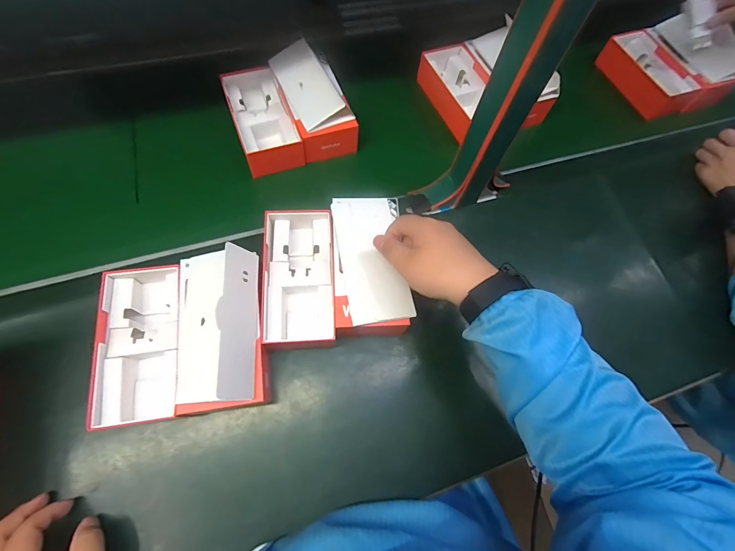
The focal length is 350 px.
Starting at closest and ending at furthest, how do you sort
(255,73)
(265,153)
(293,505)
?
(293,505), (265,153), (255,73)

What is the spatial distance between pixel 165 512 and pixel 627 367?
0.695 metres

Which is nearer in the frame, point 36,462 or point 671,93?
point 36,462

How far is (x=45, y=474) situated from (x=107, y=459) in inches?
2.57

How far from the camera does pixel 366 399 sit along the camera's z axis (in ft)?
1.440

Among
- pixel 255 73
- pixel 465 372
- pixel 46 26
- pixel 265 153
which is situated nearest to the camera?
pixel 465 372

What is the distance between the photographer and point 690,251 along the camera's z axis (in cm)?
61.8

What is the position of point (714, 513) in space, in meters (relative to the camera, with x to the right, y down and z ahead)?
(0.218, 0.150, 0.221)

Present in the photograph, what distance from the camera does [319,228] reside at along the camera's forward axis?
49.2 centimetres

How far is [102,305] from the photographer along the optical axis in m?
0.410

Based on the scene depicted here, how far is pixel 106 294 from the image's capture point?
422mm

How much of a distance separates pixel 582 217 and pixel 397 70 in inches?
17.11

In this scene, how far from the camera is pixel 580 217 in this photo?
574 mm

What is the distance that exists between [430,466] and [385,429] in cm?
6.7

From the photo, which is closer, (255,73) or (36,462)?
(36,462)

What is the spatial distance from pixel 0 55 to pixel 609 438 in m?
1.154

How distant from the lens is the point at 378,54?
2.293 ft

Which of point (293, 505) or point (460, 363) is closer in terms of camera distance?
point (293, 505)

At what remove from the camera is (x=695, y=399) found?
35.35 inches

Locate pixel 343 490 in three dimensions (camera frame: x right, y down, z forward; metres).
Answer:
(-0.027, 0.244, 0.399)

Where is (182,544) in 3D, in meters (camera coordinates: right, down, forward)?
(-0.199, 0.289, 0.378)

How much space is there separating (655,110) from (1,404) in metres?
1.138

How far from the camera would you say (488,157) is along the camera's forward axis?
0.466 metres
